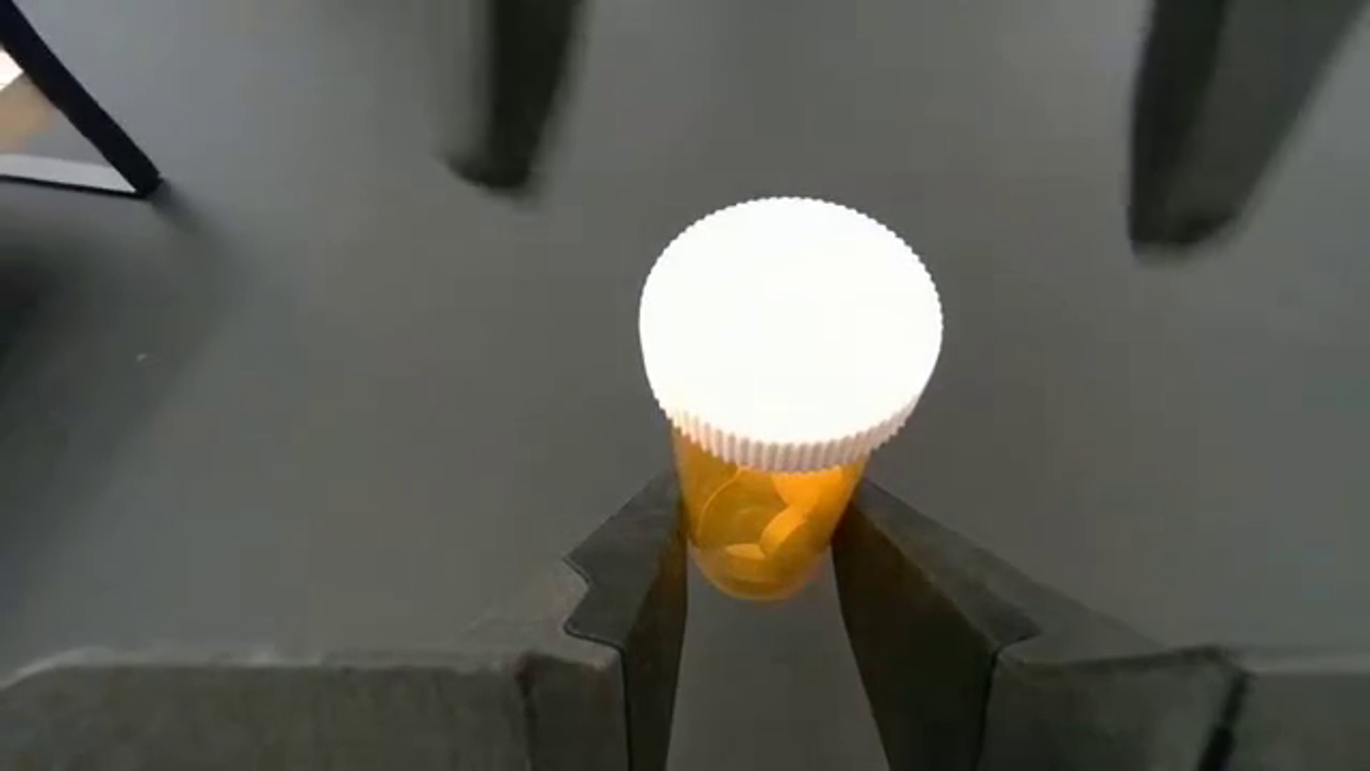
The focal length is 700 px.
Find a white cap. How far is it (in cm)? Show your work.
Position in the image: (793, 309)
Edges: (641, 334), (940, 334)
Apparent span = 940 − 641 = 299 px
True span ≈ 2.8 cm
Distance from the camera = focal length × true span ÷ apparent span = 700 × 2.8 ÷ 299 = 6.6 cm
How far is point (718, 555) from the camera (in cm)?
9.6
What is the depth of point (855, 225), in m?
0.07
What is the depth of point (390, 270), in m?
0.21
